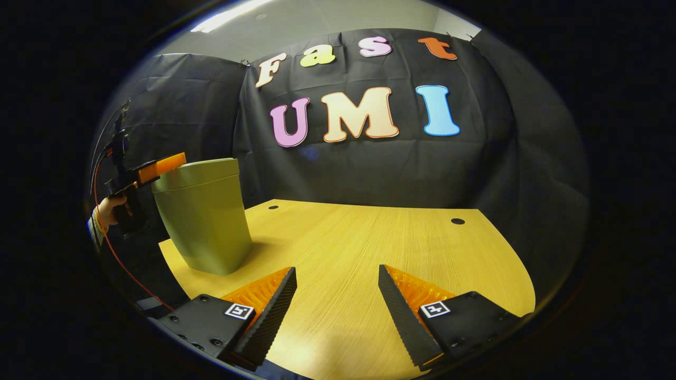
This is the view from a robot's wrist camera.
Q1. Tell me how far it is between the spot at <308, 96> and the pale green plastic desktop bin seen at <203, 219>.
[A] 83.1 centimetres [B] 56.0 centimetres [C] 123.5 centimetres
A1. [A]

Q2. How far away from the viewer does the pale green plastic desktop bin seen at <203, 219> sit?
[A] 16.1 centimetres [B] 25.2 centimetres
A2. [B]

Q3. Say which is more distant from the camera: the spot at <325, 230> or the spot at <192, 197>.
[A] the spot at <325, 230> [B] the spot at <192, 197>
A3. [A]

Q4. I'd like the distance from the camera to the spot at <198, 257>.
[A] 19.2 centimetres [B] 27.5 centimetres [C] 13.5 centimetres
A4. [B]

Q5. Which is nearer to us in this shot, the spot at <313, 289> or the spot at <308, 96>?
[A] the spot at <308, 96> [B] the spot at <313, 289>
A5. [B]

Q6. How far does the spot at <296, 96> lie from the point of view of this shot?
[A] 144.4 centimetres [B] 38.8 centimetres [C] 74.9 centimetres
A6. [C]

Q7. Estimate how far from the lens the spot at <355, 211> is.
[A] 274.5 centimetres [B] 65.6 centimetres [C] 134.2 centimetres [D] 561.6 centimetres
A7. [B]

